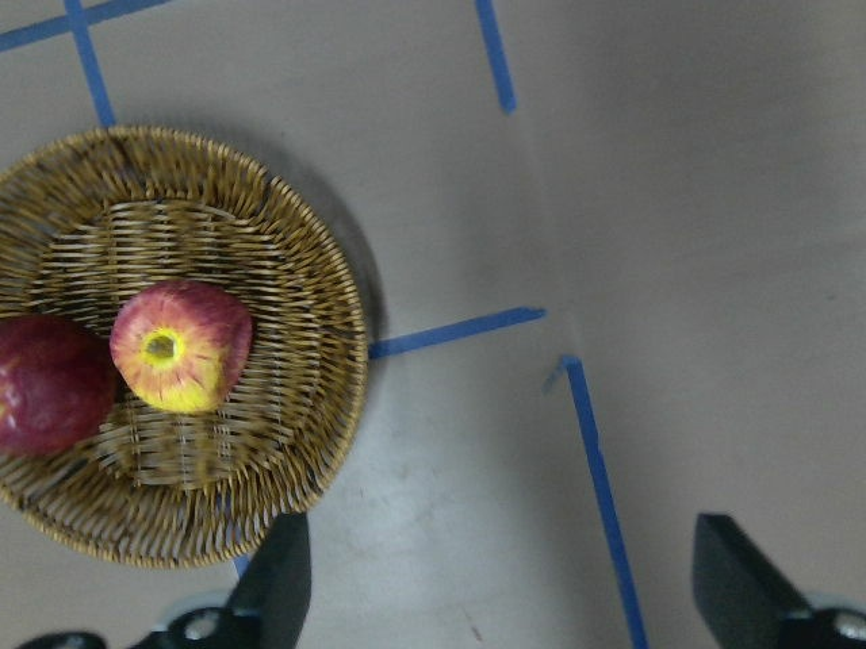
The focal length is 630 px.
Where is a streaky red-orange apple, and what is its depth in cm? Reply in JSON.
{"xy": [181, 337], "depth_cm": 33.6}
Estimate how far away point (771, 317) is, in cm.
38.5
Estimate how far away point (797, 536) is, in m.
0.405
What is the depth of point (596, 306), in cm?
38.7
